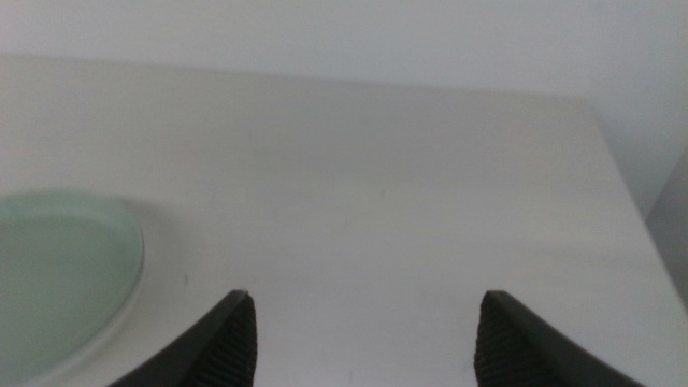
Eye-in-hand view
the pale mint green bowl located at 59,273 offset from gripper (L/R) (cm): left: 22.0
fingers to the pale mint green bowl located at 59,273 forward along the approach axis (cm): 22.1
